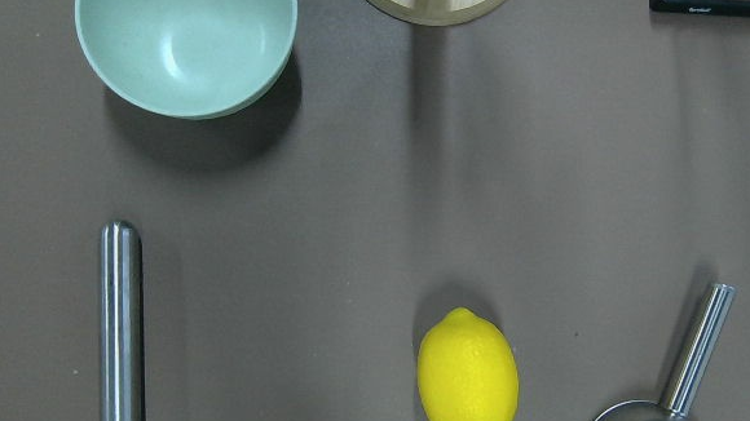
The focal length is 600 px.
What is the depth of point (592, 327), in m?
0.426
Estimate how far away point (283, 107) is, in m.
0.422
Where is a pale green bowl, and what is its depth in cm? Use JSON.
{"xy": [188, 34], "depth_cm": 41.5}
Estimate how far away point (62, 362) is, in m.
0.403
